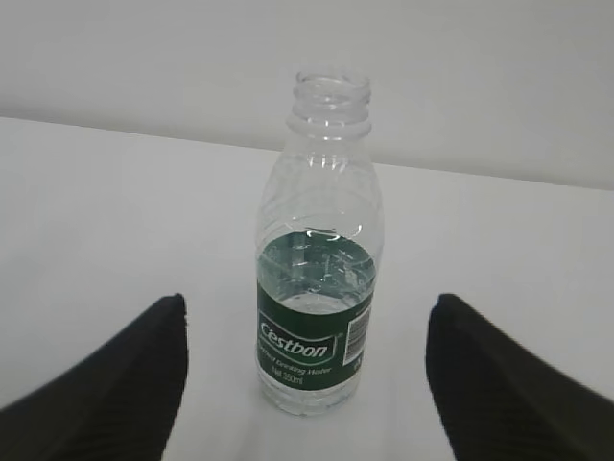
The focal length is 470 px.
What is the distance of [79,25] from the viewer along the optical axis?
0.501 metres

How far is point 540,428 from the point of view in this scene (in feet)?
0.229

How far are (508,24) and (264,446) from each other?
39.9 centimetres

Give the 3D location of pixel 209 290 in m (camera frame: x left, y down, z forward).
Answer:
(0.070, 0.054, 0.330)

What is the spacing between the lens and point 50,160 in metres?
0.479

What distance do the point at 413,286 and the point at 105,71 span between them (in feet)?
1.350

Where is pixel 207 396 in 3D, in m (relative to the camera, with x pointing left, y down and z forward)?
(0.056, 0.100, 0.259)

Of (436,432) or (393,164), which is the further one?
(393,164)

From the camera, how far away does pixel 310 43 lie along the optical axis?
0.469m

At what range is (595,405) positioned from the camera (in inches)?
2.82

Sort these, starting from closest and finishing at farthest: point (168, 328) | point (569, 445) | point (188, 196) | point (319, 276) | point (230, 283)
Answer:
1. point (569, 445)
2. point (168, 328)
3. point (319, 276)
4. point (230, 283)
5. point (188, 196)

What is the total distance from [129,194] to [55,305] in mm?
144

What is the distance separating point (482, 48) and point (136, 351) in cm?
44.4

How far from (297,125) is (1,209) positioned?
0.344m

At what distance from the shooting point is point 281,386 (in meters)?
0.235

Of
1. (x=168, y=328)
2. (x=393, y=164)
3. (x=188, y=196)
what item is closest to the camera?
(x=168, y=328)

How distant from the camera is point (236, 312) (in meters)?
0.313

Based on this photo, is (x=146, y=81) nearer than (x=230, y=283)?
No

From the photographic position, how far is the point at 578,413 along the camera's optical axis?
0.070 meters

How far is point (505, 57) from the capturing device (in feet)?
1.461

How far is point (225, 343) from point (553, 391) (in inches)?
9.41

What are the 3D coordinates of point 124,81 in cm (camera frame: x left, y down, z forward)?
(20.7, -14.8, 53.0)

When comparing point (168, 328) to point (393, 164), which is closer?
point (168, 328)
